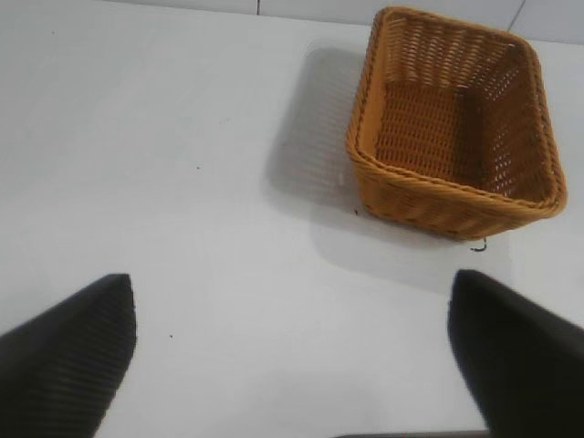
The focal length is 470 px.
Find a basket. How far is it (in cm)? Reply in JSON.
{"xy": [451, 146], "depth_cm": 53.9}
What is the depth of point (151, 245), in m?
0.415
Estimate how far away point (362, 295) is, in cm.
41.3
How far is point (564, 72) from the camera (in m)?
0.676
